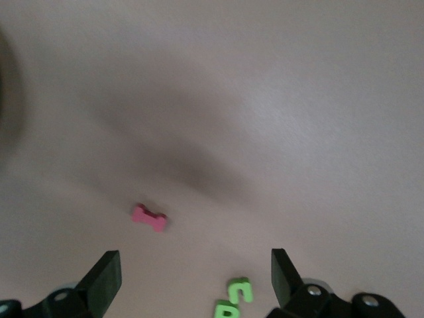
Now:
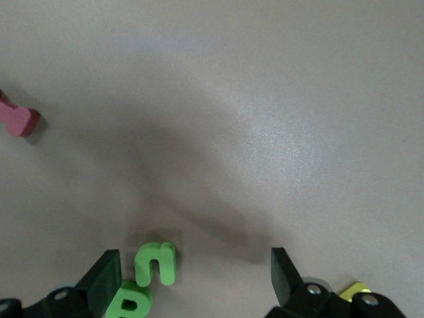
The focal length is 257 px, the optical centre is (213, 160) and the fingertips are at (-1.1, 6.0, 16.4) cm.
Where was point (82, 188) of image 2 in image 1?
[190, 252]
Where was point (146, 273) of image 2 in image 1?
[235, 296]
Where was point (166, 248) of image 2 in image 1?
[246, 282]
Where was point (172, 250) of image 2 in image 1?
[249, 283]
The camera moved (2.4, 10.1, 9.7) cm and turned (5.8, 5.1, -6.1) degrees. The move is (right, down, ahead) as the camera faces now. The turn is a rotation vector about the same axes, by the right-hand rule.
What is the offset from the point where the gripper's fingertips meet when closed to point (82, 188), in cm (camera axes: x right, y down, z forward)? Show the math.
In image 1: (190, 252)
Lens distortion: small
With the camera's turn undone = (190, 252) rotated by (-5.8, -5.1, 6.1) degrees = (154, 280)
Parallax in y = 280 − 188 = 92 px
Pixels from centre = 280 − 160 = 120 px
Depth = (focal length × move down − pixels from centre × move ahead) ÷ parallax = (257 × 10.1 − 120 × 9.7) ÷ 92 = (2595.7 − 1164) ÷ 92 = 1431.7 ÷ 92 = 15.6 cm
Right of the camera = (x − centre x) × depth ÷ focal length = (82 − 213) × 15.6 ÷ 257 = -8.0 cm
Down from the camera = (y − centre y) × depth ÷ focal length = (188 − 160) × 15.6 ÷ 257 = 1.7 cm
From the fingertips = (right, down, depth) − fingertips = (-8.0, 1.7, 15.6) − (-1.1, 6.0, 16.4) = (-6.9, -4.3, -0.8) cm
Between the fingers? no
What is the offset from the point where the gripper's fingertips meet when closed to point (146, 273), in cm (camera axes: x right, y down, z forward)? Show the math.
In image 1: (235, 296)
Lens distortion: small
With the camera's turn undone = (235, 296) rotated by (-5.8, -5.1, 6.1) degrees = (196, 332)
Parallax in y = 332 − 273 = 59 px
Pixels from centre = 332 − 160 = 172 px
Depth = (focal length × move down − pixels from centre × move ahead) ÷ parallax = (257 × 10.1 − 172 × 9.7) ÷ 59 = (2595.7 − 1668.4) ÷ 59 = 927.3 ÷ 59 = 15.7 cm
Right of the camera = (x − centre x) × depth ÷ focal length = (146 − 213) × 15.7 ÷ 257 = -4.1 cm
Down from the camera = (y − centre y) × depth ÷ focal length = (273 − 160) × 15.7 ÷ 257 = 6.9 cm
From the fingertips = (right, down, depth) − fingertips = (-4.1, 6.9, 15.7) − (-1.1, 6.0, 16.4) = (-3.0, 0.9, -0.7) cm
Between the fingers? maybe
